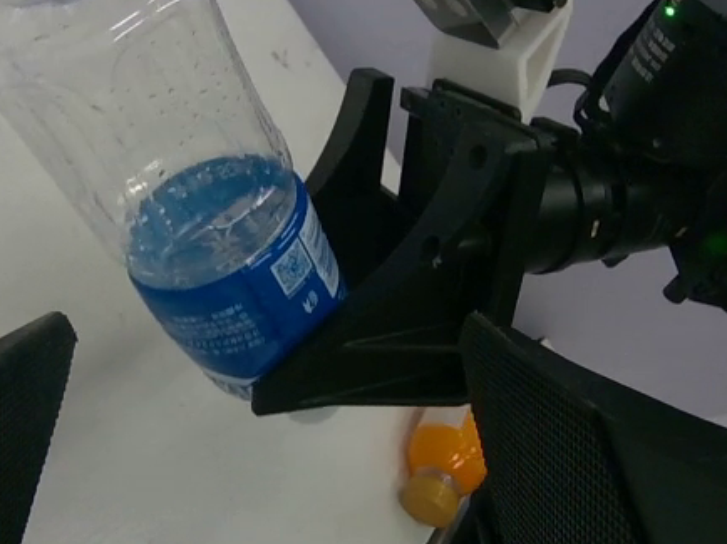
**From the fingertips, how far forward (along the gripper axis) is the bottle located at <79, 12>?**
The bottle located at <79, 12>: 6.9 centimeters.

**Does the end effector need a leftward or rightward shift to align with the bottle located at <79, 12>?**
It's left for the bottle located at <79, 12>.

